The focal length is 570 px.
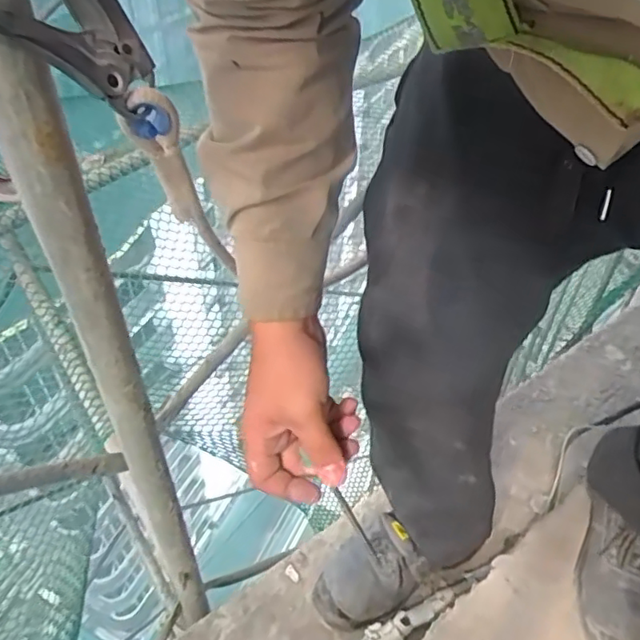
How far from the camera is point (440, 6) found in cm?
23.3

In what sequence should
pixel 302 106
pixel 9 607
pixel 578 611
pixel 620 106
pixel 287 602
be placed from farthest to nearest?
pixel 9 607 → pixel 287 602 → pixel 578 611 → pixel 302 106 → pixel 620 106

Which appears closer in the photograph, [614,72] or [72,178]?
[614,72]

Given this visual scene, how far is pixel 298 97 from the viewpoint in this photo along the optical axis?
0.390m

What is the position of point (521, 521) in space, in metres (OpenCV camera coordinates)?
(0.354, 0.345, 1.033)

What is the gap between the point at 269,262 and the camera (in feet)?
1.403

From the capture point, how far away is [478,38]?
256 millimetres

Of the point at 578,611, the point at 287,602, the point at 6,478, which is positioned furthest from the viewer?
the point at 287,602

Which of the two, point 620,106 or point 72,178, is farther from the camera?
point 72,178

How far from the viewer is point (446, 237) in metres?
0.510

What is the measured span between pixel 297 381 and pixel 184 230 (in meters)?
1.207

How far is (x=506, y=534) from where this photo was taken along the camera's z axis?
1018 millimetres

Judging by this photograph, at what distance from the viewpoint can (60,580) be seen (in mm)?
1240

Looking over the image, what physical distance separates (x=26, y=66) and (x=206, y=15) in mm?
120

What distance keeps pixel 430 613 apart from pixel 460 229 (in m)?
0.663

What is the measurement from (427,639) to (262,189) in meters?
0.604

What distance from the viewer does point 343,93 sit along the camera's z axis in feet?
1.384

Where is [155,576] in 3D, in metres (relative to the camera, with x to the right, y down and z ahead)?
(-0.690, 1.066, 2.588)

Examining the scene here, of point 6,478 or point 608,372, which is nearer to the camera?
point 6,478

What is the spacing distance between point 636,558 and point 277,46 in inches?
28.05

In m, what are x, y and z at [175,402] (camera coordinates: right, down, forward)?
(-0.199, 0.110, 0.821)

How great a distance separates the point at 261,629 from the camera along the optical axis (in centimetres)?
93.2

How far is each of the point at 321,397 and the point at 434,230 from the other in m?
0.190
